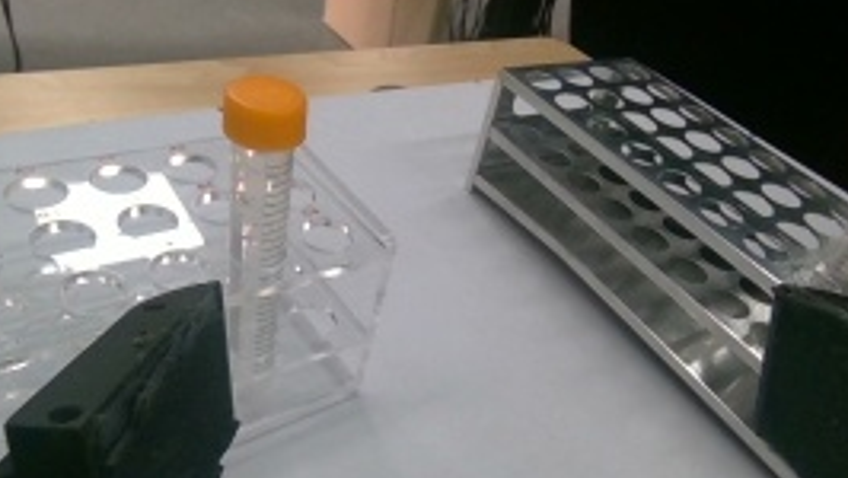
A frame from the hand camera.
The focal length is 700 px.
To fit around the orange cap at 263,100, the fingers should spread 2 cm.
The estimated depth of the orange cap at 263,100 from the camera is 17 cm.
